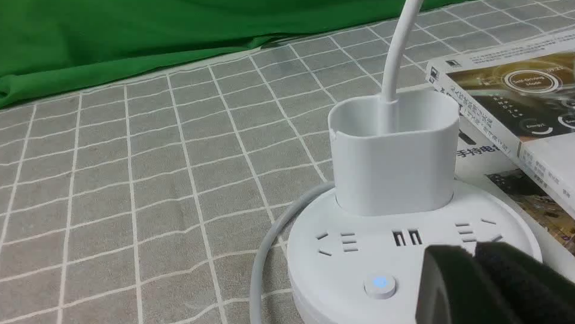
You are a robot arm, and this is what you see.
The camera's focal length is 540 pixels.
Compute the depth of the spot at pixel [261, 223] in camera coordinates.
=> The camera is separated from the spot at pixel [261, 223] by 14.4 in.
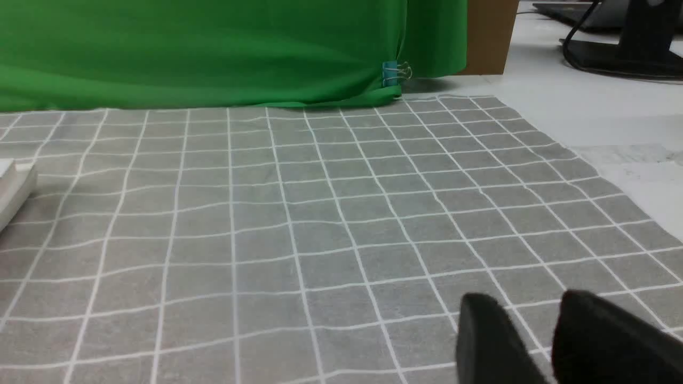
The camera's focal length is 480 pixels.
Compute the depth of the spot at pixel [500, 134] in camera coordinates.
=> The camera is separated from the spot at pixel [500, 134] by 21.6 in.
